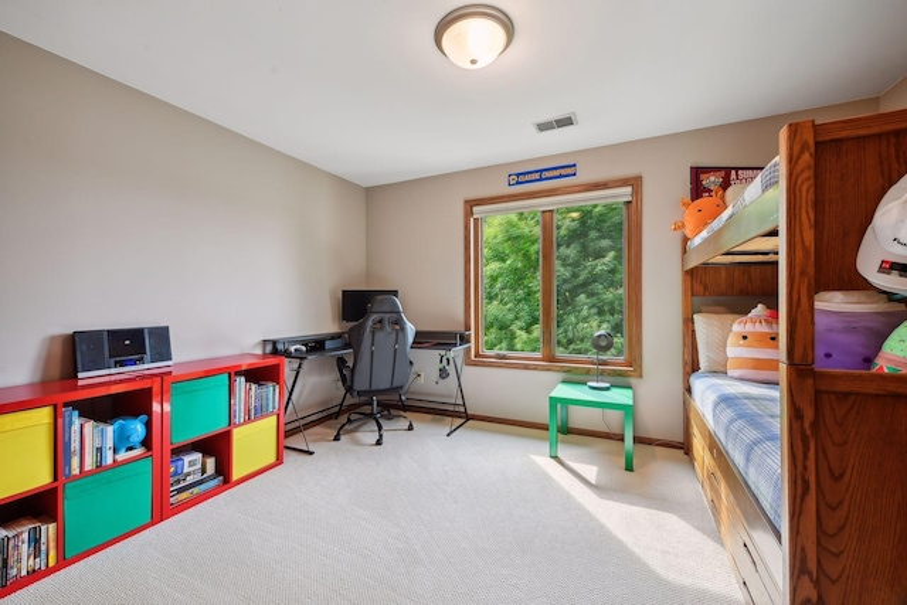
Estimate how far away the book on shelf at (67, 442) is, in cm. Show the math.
Opposite edges: (67, 407), (66, 478)
Actual span ≈ 32.0 cm
Span in the image = √((67 − 66)² + (478 − 407)²) = 71 px
Focal length ≈ 370 px
Depth = focal length × actual span ÷ span in the image = 370 × 32.0 ÷ 71 = 166.8 cm
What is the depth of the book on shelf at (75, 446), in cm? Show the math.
Opposite edges: (75, 410), (75, 475)
Actual span ≈ 29.7 cm
Span in the image = 475 − 410 = 65 px
Depth = focal length × actual span ÷ span in the image = 370 × 29.7 ÷ 65 = 169.1 cm
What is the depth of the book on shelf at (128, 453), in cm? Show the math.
Opposite edges: (114, 458), (146, 449)
Actual span ≈ 17.2 cm
Span in the image = √((146 − 114)² + (458 − 449)²) = 33 px
Depth = focal length × actual span ÷ span in the image = 370 × 17.2 ÷ 33 = 192.8 cm
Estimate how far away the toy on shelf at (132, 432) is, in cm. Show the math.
Opposite edges: (125, 416), (125, 453)
Actual span ≈ 18.8 cm
Span in the image = 453 − 416 = 37 px
Depth = focal length × actual span ÷ span in the image = 370 × 18.8 ÷ 37 = 188.0 cm
